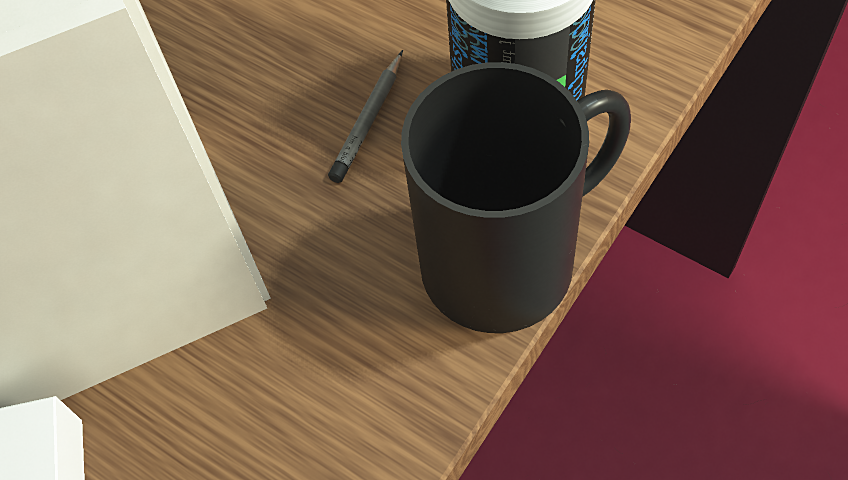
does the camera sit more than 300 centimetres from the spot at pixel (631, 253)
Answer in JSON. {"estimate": false}
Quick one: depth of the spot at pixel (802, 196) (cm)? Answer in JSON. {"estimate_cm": 148.5}
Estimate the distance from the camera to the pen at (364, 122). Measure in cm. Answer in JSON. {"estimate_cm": 55.4}
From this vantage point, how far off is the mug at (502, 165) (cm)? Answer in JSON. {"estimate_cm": 50.2}
